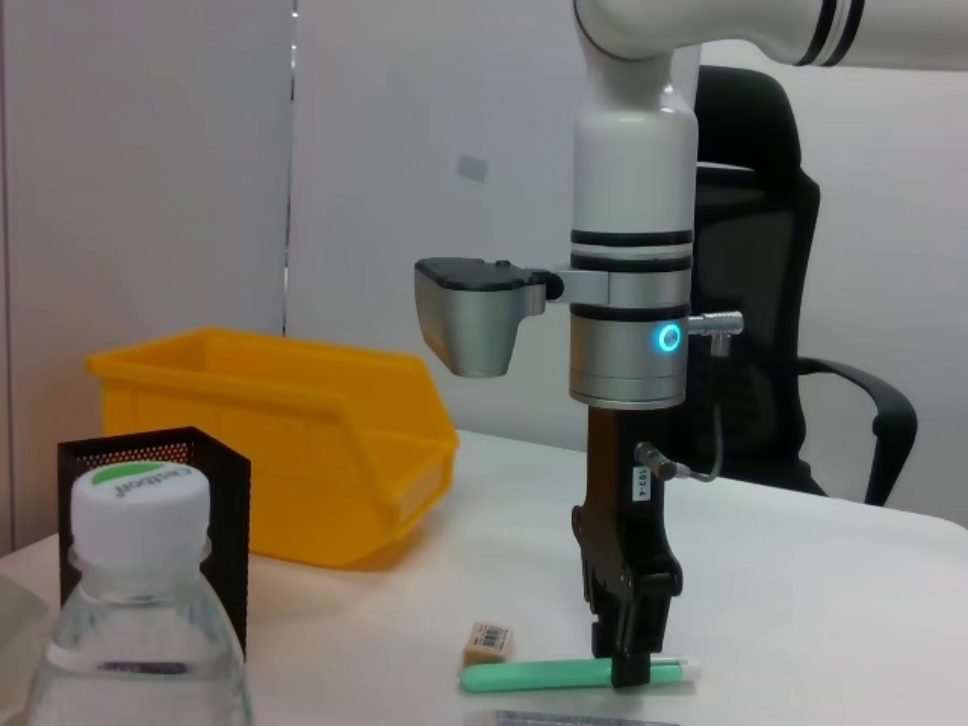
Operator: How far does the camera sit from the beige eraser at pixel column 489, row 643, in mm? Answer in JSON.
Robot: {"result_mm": 491}
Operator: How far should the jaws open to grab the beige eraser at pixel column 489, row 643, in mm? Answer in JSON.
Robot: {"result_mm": 24}
